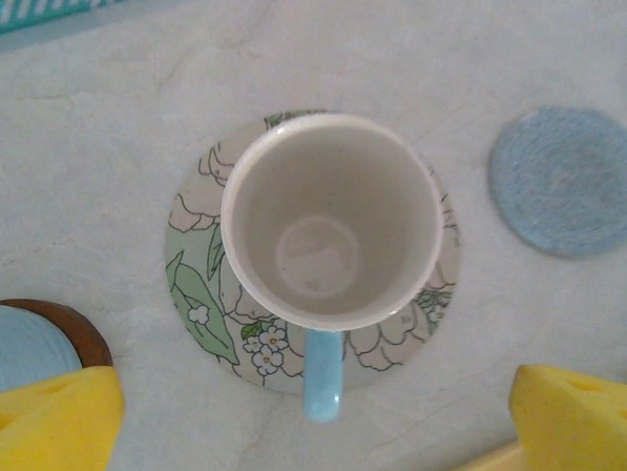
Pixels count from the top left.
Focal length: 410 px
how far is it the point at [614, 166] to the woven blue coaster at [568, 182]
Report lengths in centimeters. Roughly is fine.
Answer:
Roughly 4 centimeters
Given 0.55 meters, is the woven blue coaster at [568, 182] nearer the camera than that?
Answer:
Yes
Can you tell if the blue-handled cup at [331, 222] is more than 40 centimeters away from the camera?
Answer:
No
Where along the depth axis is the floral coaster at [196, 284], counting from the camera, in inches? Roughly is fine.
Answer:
Roughly 10 inches
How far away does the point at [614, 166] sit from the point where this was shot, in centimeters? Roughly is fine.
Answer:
Roughly 28 centimeters
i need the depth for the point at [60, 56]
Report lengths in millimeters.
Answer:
Roughly 279 millimeters
